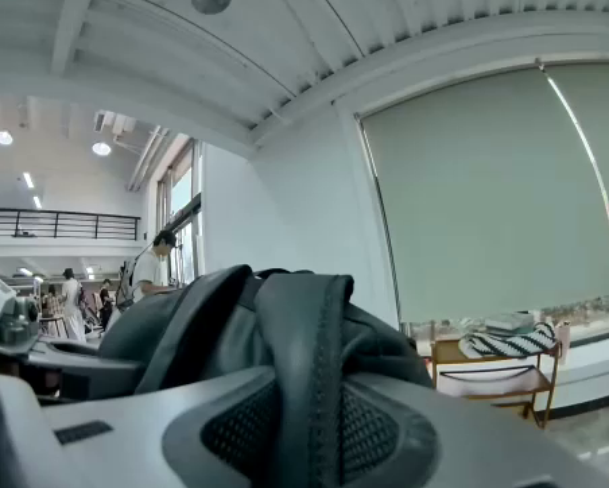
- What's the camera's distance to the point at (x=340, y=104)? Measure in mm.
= 1587
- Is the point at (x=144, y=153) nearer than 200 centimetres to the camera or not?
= no
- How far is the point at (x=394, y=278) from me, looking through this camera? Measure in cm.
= 141.3
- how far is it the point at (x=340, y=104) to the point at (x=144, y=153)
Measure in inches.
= 209.4
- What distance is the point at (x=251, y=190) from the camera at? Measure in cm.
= 212.4
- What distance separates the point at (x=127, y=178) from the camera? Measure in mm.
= 4877
